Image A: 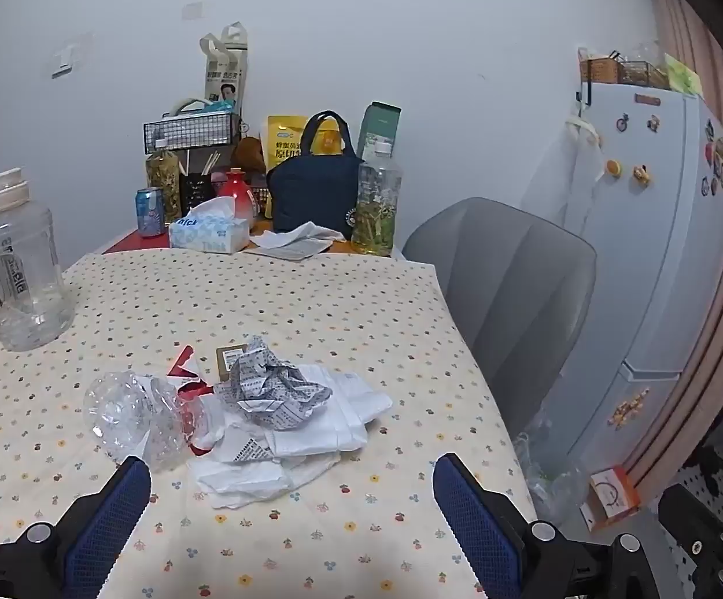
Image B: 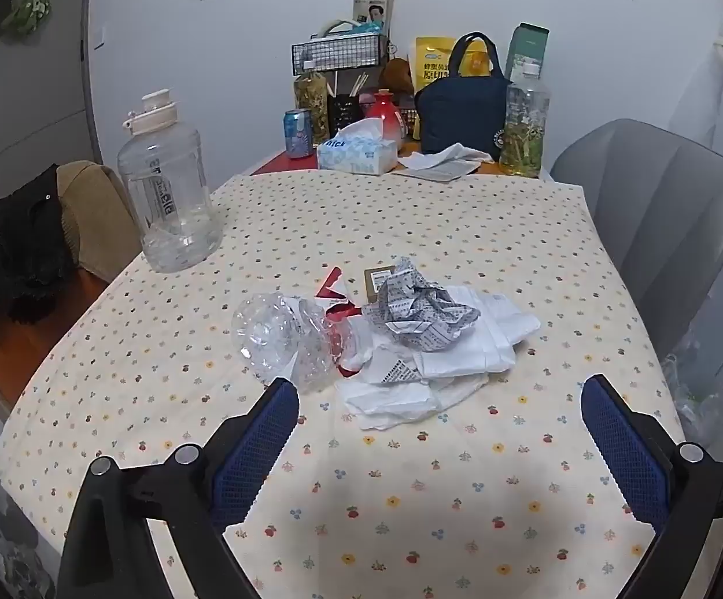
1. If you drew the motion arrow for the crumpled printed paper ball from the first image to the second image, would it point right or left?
Right.
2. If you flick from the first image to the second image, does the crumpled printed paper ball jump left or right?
Right.
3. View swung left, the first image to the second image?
Yes.
